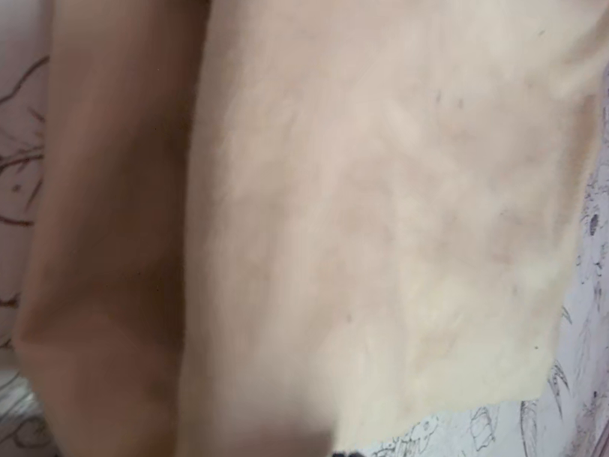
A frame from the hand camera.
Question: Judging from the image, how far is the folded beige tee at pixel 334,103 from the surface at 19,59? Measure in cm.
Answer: 5.2 centimeters.

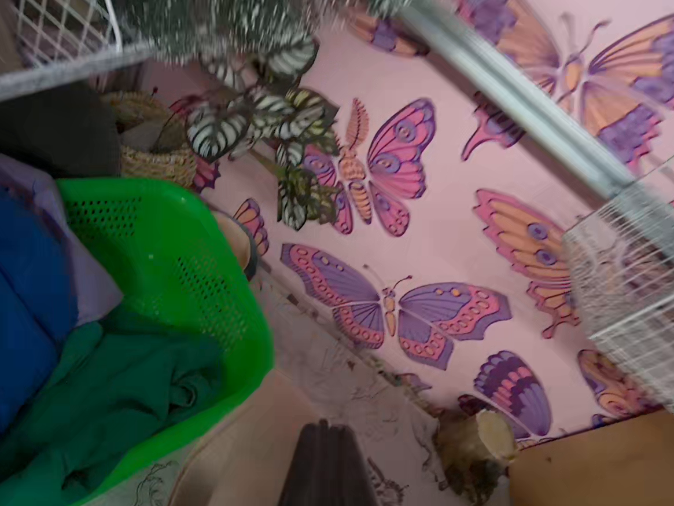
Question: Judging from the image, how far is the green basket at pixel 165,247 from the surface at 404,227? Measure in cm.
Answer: 30.9 centimeters.

